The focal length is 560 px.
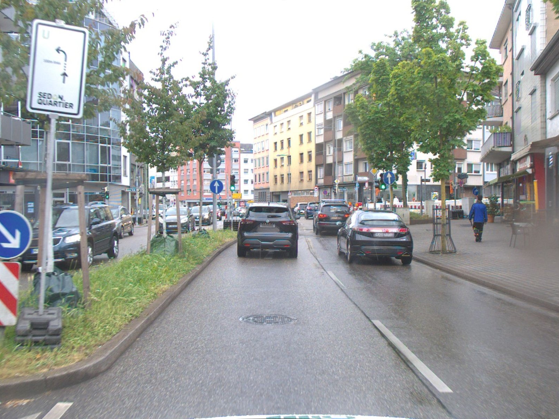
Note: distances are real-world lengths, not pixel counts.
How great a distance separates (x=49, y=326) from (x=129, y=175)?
53053 millimetres

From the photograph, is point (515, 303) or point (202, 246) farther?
point (202, 246)

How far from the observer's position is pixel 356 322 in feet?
24.5

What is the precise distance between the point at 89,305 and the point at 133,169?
54.8 meters

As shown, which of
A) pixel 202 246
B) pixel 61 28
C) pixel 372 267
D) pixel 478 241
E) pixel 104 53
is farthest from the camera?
pixel 478 241

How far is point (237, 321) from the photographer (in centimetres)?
744

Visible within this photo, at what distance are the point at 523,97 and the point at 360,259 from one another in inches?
787

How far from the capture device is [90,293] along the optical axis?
645cm

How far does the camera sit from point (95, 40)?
640 centimetres

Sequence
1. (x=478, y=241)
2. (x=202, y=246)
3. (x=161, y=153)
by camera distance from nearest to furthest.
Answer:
(x=161, y=153) < (x=202, y=246) < (x=478, y=241)

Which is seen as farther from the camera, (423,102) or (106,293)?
(423,102)

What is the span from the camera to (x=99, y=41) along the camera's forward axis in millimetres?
6480

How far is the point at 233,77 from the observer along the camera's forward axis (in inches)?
797

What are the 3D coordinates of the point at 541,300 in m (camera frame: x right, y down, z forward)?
(4.33, 1.44, 9.33)

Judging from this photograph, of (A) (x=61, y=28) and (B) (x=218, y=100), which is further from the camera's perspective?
(B) (x=218, y=100)

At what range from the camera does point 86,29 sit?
5460 mm

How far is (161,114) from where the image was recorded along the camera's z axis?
13282 mm

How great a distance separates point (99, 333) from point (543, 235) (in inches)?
614

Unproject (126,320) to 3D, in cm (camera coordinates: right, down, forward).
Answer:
(-177, 123, 656)

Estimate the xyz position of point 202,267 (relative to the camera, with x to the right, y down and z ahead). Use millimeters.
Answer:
(-1776, 1269, 12969)

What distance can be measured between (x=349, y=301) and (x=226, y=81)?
13.1 m

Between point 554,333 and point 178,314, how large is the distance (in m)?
4.91

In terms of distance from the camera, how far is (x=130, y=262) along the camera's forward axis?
35.5ft
